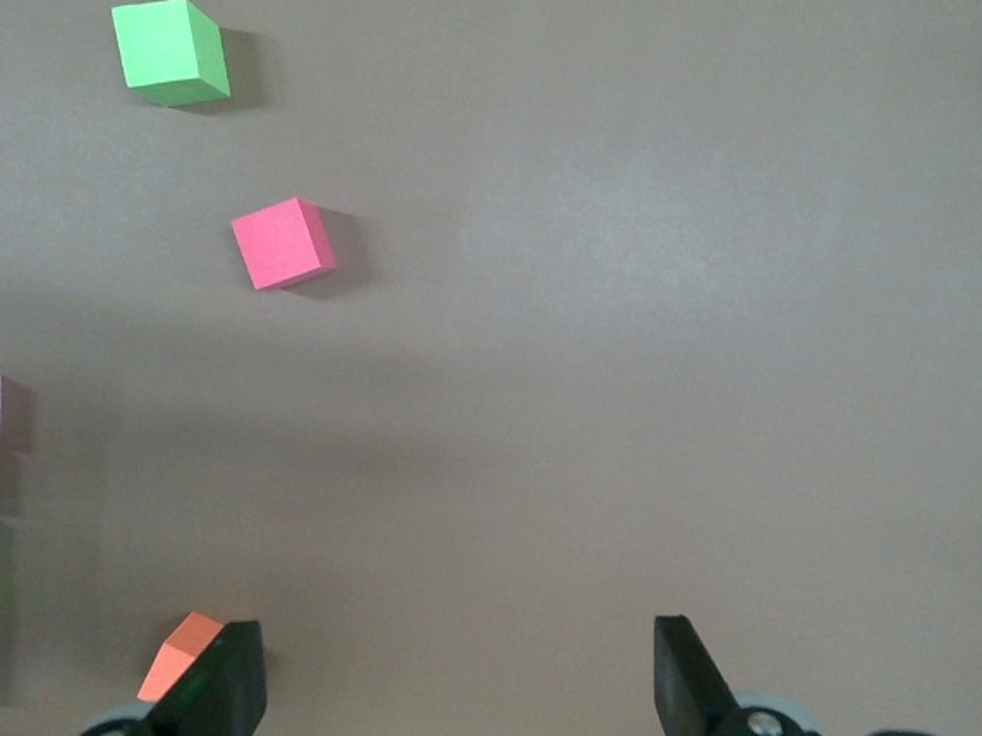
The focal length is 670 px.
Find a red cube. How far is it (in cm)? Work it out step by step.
Position in the image: (282, 242)
Edges: (272, 206), (297, 281)
Span in pixels = √((297 − 272)² + (281 − 206)²) = 79 px
True span ≈ 6.4 cm
Depth = focal length × true span / span in pixels = 670 × 6.4 / 79 = 54.3 cm
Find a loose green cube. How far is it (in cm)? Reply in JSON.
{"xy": [172, 52], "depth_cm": 52.9}
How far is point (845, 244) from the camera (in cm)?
60.4
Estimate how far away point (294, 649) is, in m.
0.671
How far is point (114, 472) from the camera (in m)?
0.645
